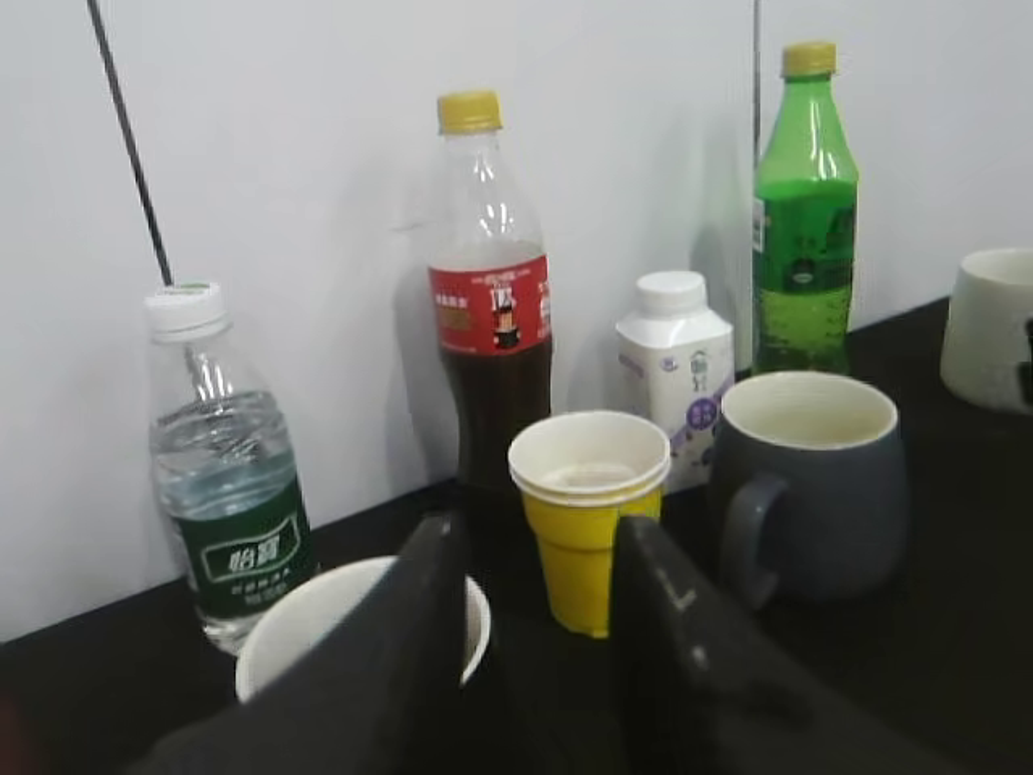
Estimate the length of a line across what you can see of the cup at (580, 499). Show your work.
True size ≈ 9.9 cm
Edge pixels: (556, 617), (599, 412)
Size in the image = sqrt((599 - 556)^2 + (617 - 412)^2) = 209 px
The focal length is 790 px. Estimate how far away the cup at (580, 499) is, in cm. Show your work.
Depth = focal length * true size / size in the image = 790 * 9.9 / 209 = 37.4 cm
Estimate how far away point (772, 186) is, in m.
0.48
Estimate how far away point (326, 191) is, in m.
0.43
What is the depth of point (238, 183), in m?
0.40
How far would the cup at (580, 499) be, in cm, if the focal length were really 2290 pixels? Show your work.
Depth = focal length * true size / size in the image = 2290 * 9.9 / 209 = 108.5 cm
